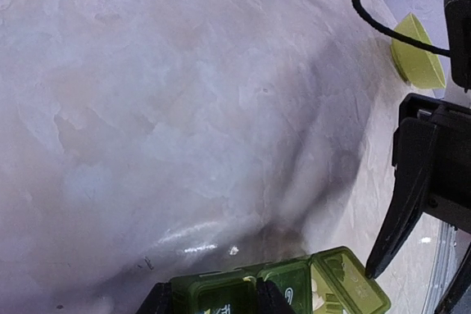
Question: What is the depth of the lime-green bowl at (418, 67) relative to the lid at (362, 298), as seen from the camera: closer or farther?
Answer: Farther.

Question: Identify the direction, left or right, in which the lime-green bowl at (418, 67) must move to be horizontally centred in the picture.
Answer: Left.

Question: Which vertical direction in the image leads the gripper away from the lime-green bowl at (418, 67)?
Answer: Down.

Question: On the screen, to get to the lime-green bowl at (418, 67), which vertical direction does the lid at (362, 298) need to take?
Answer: Up.

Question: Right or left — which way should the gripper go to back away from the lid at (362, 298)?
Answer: Left.

